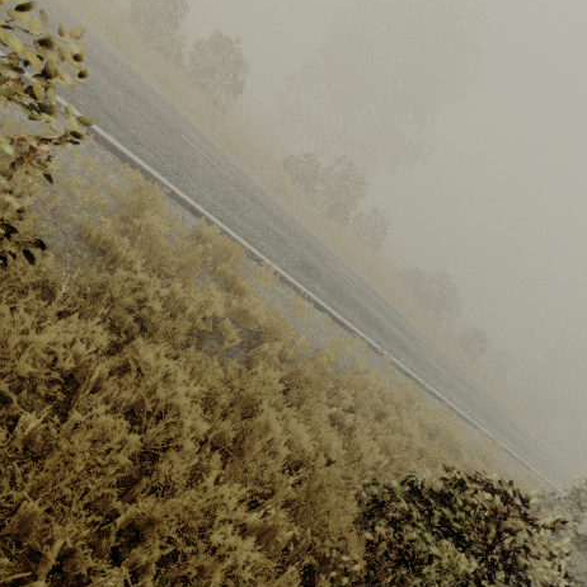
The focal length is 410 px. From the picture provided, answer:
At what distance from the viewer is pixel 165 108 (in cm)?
1178

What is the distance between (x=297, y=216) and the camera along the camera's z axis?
55.9 feet

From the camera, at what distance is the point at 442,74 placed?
109 ft

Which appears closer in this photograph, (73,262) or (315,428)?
(73,262)

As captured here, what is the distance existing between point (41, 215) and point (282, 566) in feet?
13.8

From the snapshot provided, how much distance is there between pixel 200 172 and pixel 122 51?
25.3 ft

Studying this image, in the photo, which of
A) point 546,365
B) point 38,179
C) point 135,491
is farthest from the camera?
point 546,365

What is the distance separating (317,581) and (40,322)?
11.8 ft

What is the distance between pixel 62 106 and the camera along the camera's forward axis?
22.4 ft

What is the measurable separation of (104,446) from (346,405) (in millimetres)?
4576

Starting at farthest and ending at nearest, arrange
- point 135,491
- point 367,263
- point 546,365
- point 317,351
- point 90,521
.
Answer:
point 546,365 → point 367,263 → point 317,351 → point 135,491 → point 90,521

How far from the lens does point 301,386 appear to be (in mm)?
6052

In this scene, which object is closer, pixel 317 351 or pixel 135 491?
pixel 135 491

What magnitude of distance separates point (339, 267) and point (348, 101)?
26.7 meters

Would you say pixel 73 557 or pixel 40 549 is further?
pixel 73 557

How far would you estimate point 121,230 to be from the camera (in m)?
5.58

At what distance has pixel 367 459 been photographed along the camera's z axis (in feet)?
18.1

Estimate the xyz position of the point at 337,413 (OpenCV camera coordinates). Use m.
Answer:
(0.73, 1.99, 6.56)

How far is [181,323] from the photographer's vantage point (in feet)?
15.0

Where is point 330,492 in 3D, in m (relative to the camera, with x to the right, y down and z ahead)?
(0.40, 2.10, 4.15)

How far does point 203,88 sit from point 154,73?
5.52 meters

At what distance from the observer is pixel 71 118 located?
7.11ft

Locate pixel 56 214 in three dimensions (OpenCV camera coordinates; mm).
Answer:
(-2729, -902, 4833)
